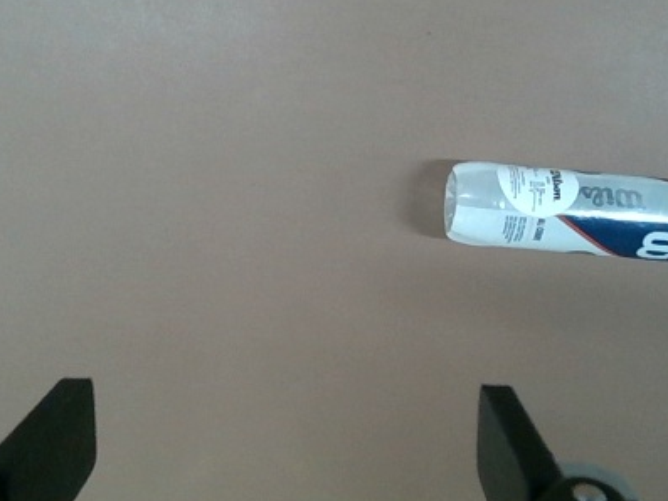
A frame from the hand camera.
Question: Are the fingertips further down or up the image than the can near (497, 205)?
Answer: Down

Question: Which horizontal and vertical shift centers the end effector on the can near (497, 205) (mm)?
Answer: Right by 152 mm / up by 2 mm

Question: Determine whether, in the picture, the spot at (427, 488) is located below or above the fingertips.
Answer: Below

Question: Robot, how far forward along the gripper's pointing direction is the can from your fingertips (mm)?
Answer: 389 mm

